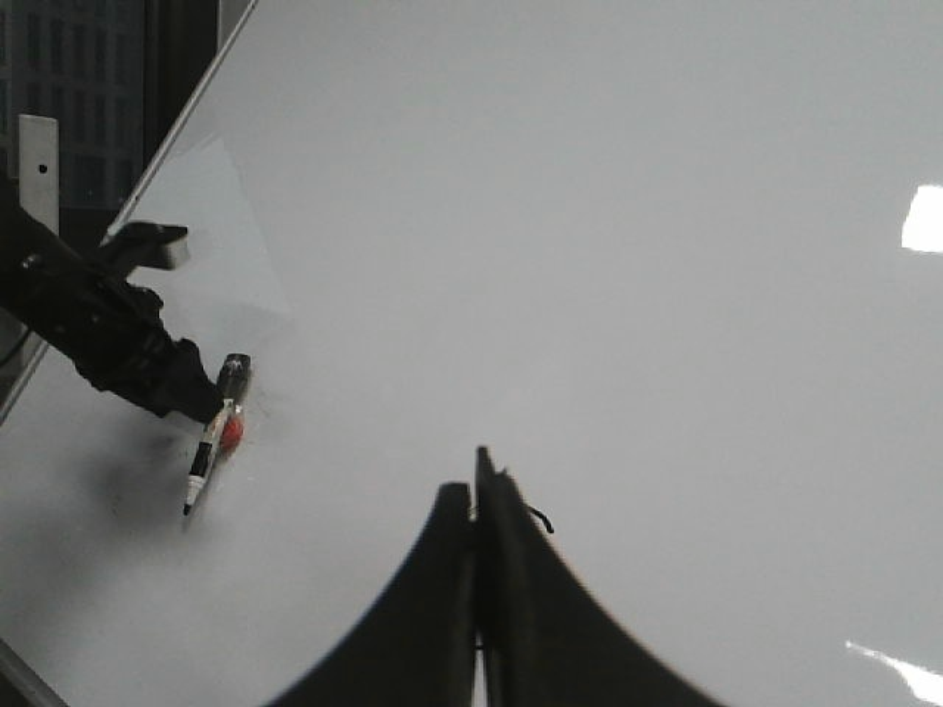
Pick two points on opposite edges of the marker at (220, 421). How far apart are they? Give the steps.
True size ≈ 12.5 cm
Edges: (198, 497), (241, 354)
Apparent size = √((241 − 198)² + (497 − 354)²) = 149 px
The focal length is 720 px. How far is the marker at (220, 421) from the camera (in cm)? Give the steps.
Depth = focal length × true size ÷ apparent size = 720 × 12.5 ÷ 149 = 60.4 cm
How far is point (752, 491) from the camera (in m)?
0.405
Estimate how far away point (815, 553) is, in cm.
37.8
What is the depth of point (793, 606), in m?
0.373
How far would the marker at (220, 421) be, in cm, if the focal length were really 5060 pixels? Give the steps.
Depth = focal length × true size ÷ apparent size = 5060 × 12.5 ÷ 149 = 424.5 cm
